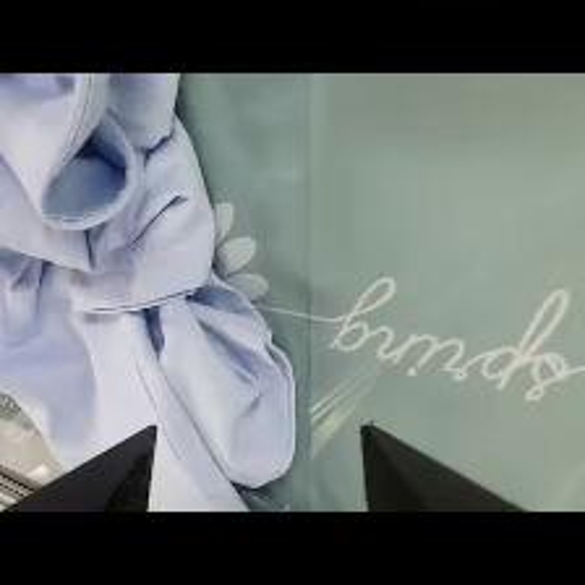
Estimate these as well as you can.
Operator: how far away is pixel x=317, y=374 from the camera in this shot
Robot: 0.284 meters
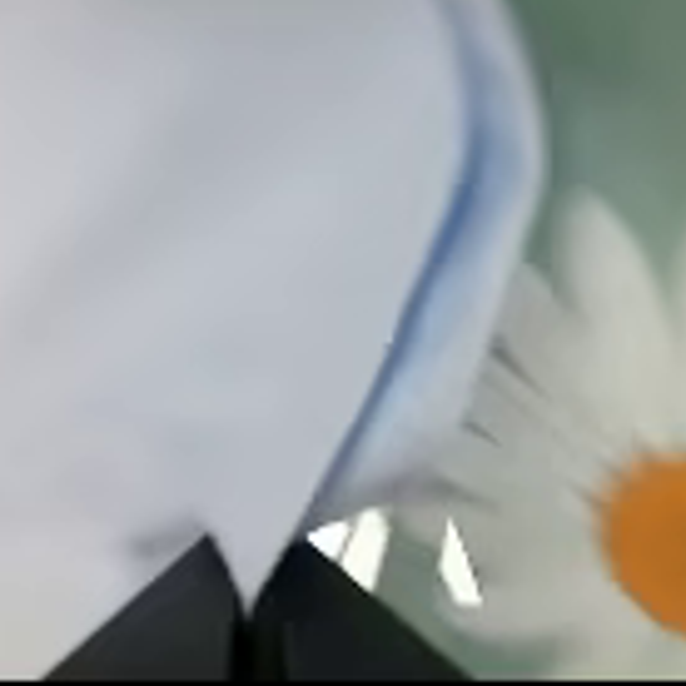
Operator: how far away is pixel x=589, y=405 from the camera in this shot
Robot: 0.200 meters
